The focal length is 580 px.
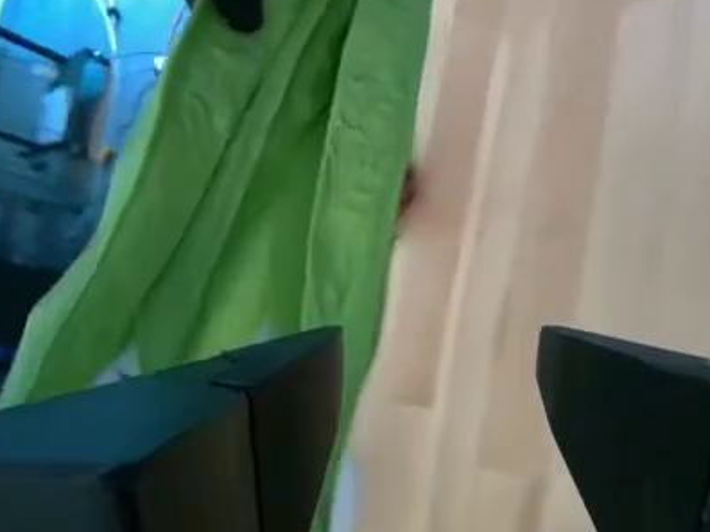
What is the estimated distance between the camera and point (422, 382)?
0.425 metres

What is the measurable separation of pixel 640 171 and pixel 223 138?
0.281 metres

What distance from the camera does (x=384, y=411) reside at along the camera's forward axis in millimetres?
441

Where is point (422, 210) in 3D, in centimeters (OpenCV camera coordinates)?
(5.4, -4.4, 46.3)

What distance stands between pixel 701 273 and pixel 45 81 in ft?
12.592

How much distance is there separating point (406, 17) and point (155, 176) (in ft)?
0.314

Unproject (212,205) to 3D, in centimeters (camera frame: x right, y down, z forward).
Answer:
(-4.3, -1.9, 18.1)

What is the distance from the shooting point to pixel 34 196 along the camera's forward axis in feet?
10.056

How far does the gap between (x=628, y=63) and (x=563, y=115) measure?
0.171 feet

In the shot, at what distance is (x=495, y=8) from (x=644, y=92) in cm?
15.6

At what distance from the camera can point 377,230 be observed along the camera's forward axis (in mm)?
179

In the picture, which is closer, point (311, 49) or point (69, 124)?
point (311, 49)

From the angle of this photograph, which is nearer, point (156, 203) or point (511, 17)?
point (156, 203)

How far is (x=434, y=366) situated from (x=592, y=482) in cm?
33.6

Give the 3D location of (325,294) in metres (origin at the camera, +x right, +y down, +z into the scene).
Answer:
(-0.009, 0.009, 0.176)

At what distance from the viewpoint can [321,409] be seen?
89mm

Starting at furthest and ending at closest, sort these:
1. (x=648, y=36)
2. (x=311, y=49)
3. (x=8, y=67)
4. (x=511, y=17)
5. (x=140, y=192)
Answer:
1. (x=8, y=67)
2. (x=511, y=17)
3. (x=648, y=36)
4. (x=311, y=49)
5. (x=140, y=192)

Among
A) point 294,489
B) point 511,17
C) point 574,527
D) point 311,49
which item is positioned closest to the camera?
point 294,489

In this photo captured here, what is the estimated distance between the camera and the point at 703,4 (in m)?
0.349

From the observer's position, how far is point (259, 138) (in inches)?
7.17

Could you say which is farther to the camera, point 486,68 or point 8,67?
point 8,67

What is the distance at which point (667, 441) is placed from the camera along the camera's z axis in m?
0.071

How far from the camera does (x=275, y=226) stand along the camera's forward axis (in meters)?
0.189
